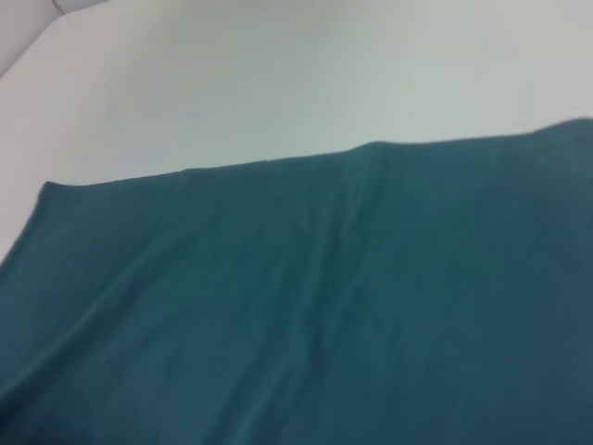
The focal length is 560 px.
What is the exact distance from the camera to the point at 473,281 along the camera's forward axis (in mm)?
367

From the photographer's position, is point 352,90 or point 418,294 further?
point 352,90

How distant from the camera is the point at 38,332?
46.6cm

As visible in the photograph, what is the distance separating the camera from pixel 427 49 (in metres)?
0.570

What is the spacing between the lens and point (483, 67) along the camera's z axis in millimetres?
518

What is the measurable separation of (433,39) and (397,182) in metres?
0.207

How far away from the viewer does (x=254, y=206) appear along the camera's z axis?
49.6 cm

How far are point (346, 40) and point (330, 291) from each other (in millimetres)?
353

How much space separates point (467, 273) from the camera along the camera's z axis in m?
0.373

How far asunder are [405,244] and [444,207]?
0.139 feet

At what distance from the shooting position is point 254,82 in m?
0.650

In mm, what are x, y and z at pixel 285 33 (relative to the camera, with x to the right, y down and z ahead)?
(-20, -240, 707)

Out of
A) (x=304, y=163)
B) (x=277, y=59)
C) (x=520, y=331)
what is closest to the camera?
(x=520, y=331)

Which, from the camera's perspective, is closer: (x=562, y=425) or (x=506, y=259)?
(x=562, y=425)

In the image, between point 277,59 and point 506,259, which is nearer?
point 506,259

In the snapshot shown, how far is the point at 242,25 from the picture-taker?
0.769 m

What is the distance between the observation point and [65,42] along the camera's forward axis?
0.977 metres

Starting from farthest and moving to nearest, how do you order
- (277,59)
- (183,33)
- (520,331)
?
(183,33) > (277,59) > (520,331)

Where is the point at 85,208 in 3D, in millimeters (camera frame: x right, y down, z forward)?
(-223, -18, 584)

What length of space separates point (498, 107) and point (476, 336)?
221mm

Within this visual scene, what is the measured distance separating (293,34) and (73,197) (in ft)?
1.067

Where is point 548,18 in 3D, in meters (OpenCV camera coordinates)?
(0.232, -0.195, 0.533)

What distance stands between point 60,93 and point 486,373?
73.9 centimetres
